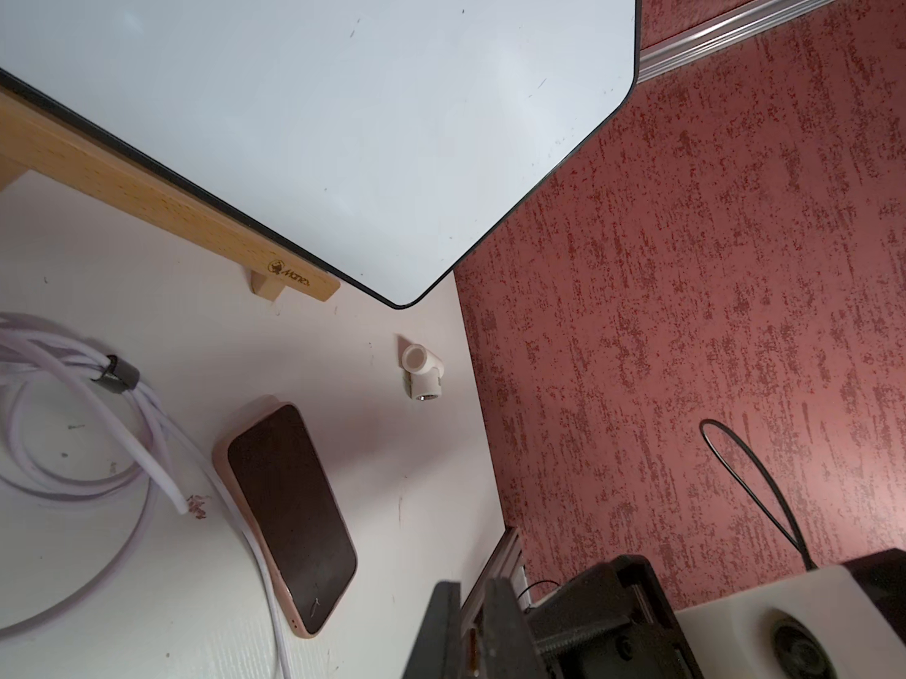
pre-approach TCP alignment for the wooden stand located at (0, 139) ... left: 0.175 m and up: 0.089 m
fingertips to the wooden stand along approach axis ... 0.109 m
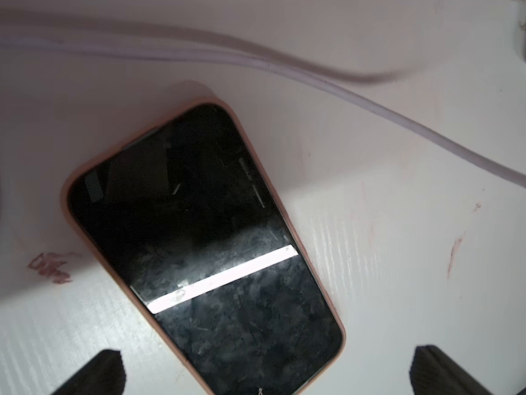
pre-approach TCP alignment for the phone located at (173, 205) ... left: 0.039 m and up: 0.025 m
fingertips to the phone along approach axis ... 0.047 m
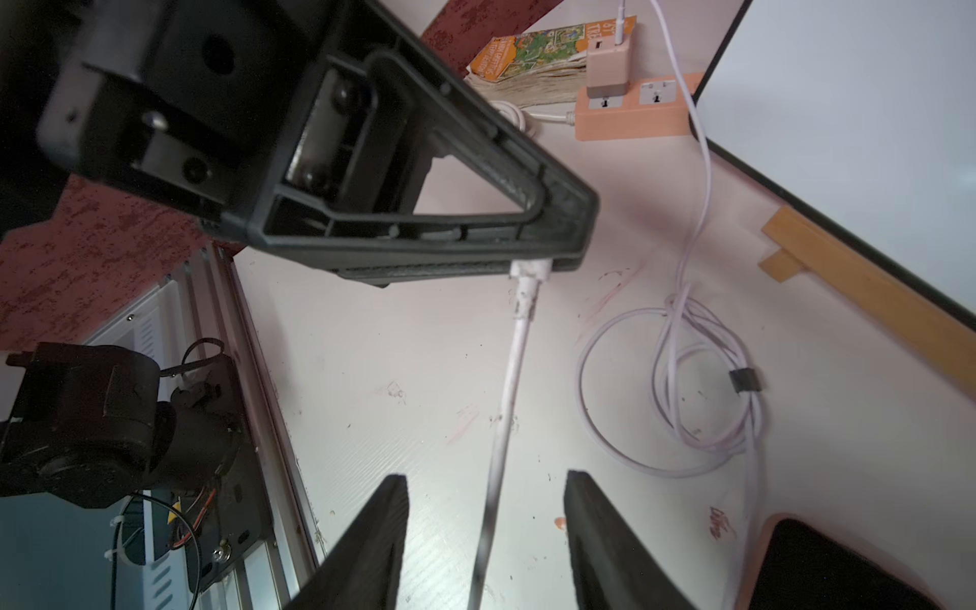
pre-approach TCP alignment for the wooden stand located at (872, 288) ... right: 0.222 m and up: 0.006 m
fingertips to the wooden stand located at (872, 288) along approach axis ... 0.117 m
